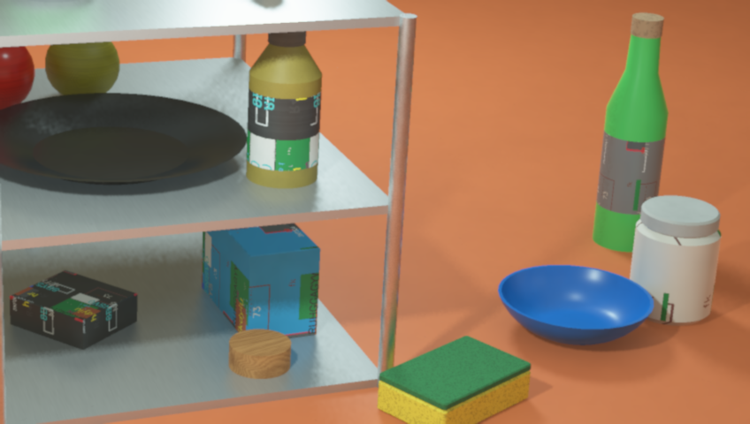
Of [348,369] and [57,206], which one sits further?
[348,369]

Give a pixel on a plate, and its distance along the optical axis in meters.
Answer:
[116, 138], 1.449 meters

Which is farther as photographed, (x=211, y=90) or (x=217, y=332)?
(x=211, y=90)

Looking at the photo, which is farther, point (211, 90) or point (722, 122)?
point (722, 122)

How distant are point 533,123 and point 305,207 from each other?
779mm

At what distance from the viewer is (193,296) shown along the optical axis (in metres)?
1.536

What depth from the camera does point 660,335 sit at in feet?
5.026

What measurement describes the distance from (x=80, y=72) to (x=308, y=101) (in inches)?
10.45

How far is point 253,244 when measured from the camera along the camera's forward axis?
1.446 metres

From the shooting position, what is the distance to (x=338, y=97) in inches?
83.52

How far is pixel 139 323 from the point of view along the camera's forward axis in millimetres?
1478

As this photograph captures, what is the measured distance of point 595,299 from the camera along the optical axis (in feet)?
5.148

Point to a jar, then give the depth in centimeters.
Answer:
[677,257], 152.2 centimeters

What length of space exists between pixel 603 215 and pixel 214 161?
19.14 inches

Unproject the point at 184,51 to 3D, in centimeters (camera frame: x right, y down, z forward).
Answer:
(-25.0, -21.0, 226.9)

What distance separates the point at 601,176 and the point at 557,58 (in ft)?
2.149

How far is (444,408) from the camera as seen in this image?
4.334 feet

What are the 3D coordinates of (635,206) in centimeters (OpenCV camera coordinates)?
(25.4, -0.6, 169.1)

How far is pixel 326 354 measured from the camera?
1.442 m
